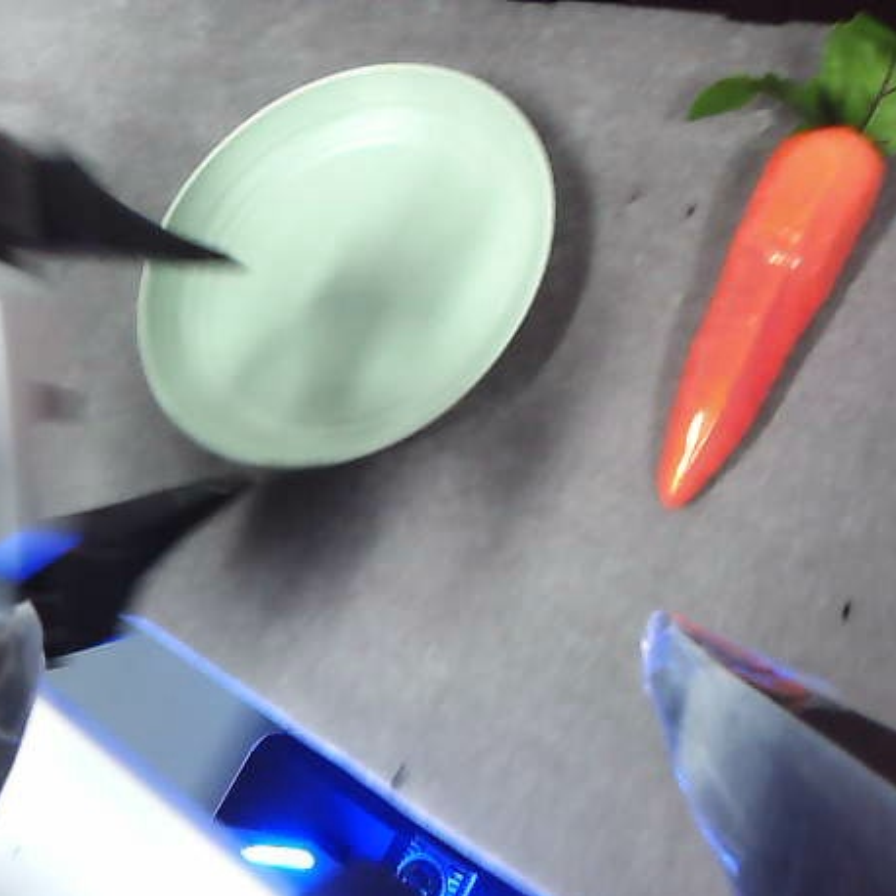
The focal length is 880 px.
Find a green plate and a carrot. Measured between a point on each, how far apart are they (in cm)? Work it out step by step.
Green plate: at (380, 204), depth: about 42.0 cm
Carrot: at (814, 196), depth: about 30.1 cm
Offset in the image plane: about 14.7 cm
Depth offset = 42.0 - 30.1 = 11.9 cm
Straight-line distance = sqrt(offset in the image plane^2 + depth offset^2) = sqrt(14.7^2 + 11.9^2) = 18.9 cm
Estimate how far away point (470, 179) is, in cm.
39.8
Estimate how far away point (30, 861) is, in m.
0.37
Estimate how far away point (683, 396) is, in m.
0.32
